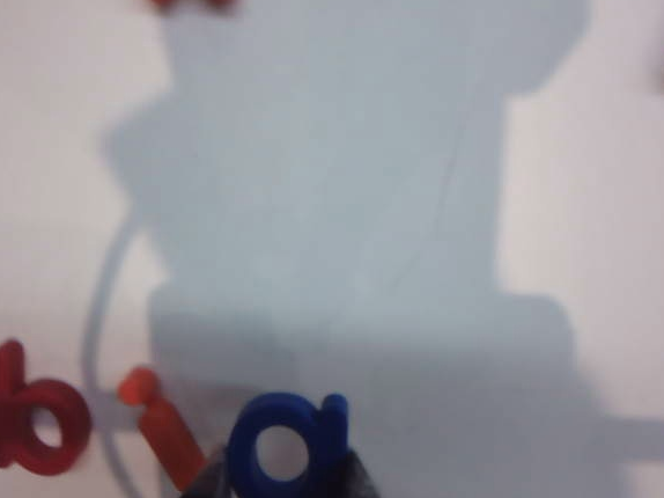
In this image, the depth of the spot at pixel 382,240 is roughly 4.6 inches.
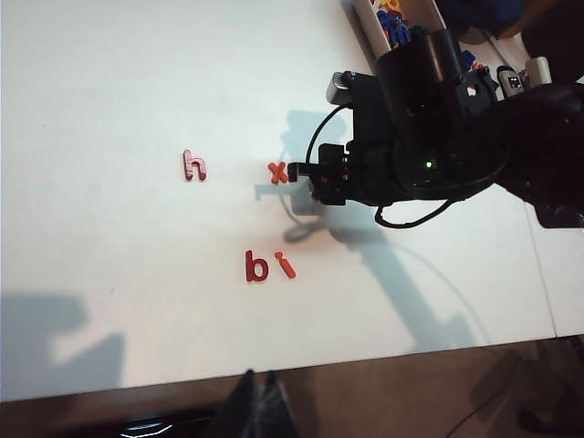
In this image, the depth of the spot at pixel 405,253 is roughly 20.2 inches.
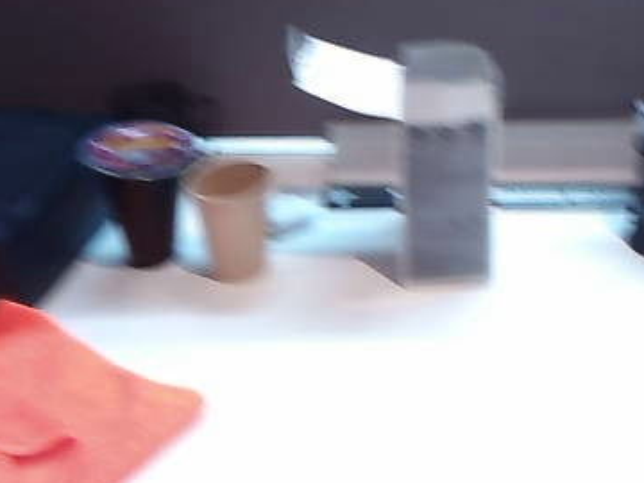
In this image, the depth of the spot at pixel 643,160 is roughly 27.7 inches.
